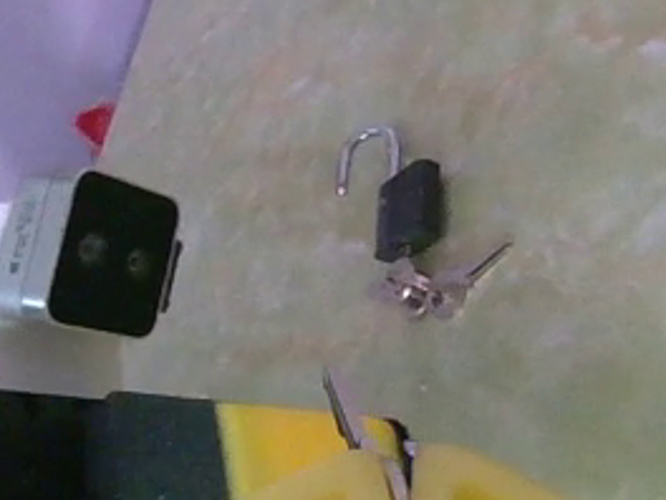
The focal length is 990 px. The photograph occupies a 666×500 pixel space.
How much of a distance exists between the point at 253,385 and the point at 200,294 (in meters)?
0.090

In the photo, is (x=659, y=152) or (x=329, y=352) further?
(x=329, y=352)

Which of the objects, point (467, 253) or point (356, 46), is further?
point (356, 46)

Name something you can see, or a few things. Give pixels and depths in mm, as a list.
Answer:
- small black padlock [412,205]: 343 mm

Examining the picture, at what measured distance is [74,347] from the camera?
26.7 centimetres

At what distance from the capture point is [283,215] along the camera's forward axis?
451mm

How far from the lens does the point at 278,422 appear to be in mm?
220

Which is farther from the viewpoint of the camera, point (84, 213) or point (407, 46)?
point (407, 46)

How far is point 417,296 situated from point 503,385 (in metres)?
0.053

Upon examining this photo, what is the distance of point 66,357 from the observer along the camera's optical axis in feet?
0.872

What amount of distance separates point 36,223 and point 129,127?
450mm

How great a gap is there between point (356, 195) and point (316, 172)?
4.2 cm

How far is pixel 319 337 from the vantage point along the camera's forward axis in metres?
0.394

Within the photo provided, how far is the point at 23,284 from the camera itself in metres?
0.257

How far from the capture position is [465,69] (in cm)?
36.2

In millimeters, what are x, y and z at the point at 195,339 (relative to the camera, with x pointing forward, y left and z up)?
(491, 66, -42)

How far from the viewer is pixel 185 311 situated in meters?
0.514

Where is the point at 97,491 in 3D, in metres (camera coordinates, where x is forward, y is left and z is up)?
(0.239, 0.054, -0.055)
